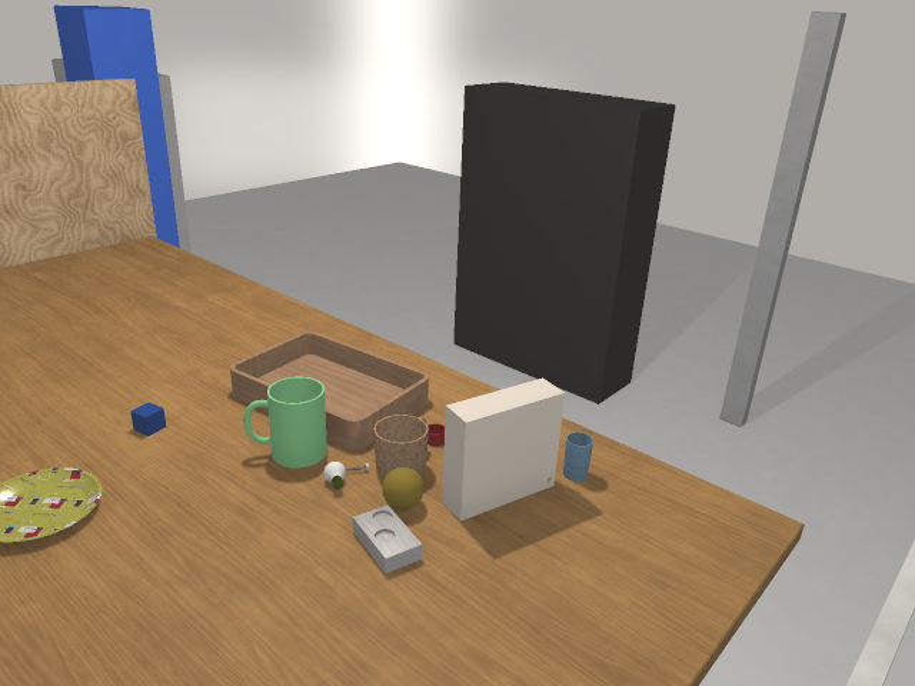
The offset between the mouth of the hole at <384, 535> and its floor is 0.005 m.
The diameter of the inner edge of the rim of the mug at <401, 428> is 0.072 m.
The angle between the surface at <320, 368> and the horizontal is 0°.
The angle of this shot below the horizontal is 25°.
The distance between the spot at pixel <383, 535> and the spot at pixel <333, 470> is 0.148 m.
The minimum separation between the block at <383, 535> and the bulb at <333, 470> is 0.079 m.
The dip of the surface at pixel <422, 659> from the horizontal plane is 0°.
